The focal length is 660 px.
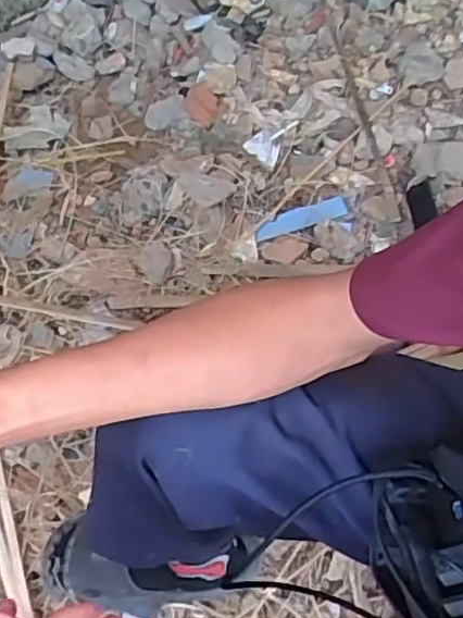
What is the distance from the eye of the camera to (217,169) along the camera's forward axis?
1.315m

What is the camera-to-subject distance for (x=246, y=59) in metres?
1.490

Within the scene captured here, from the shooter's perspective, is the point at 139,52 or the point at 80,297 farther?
the point at 139,52

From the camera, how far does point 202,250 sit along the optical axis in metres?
1.227

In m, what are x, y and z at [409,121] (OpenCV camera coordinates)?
(0.381, -0.402, 1.379)

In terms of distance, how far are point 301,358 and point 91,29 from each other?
4.298 feet

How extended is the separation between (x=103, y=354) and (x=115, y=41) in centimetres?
130.9

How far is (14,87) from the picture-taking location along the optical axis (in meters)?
1.455

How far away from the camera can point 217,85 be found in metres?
1.441

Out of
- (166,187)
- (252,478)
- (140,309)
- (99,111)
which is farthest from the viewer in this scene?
(99,111)

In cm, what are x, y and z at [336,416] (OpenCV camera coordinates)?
(8.5, 8.7, 53.6)

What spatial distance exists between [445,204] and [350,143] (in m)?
0.230

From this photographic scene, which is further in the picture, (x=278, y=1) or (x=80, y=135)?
(x=278, y=1)

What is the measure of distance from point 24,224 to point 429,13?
3.584 feet

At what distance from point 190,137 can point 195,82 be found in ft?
0.558

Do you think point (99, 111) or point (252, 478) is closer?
point (252, 478)

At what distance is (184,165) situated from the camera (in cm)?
131.3

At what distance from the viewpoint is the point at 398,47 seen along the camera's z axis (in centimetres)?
148.7

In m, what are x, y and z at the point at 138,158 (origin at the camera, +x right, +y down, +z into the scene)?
(-0.193, -0.313, 1.354)

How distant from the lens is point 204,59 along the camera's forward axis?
1.462 m

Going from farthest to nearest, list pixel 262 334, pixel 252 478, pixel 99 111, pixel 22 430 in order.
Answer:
pixel 99 111, pixel 252 478, pixel 262 334, pixel 22 430

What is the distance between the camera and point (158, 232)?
1255 millimetres

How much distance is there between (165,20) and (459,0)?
0.740 metres
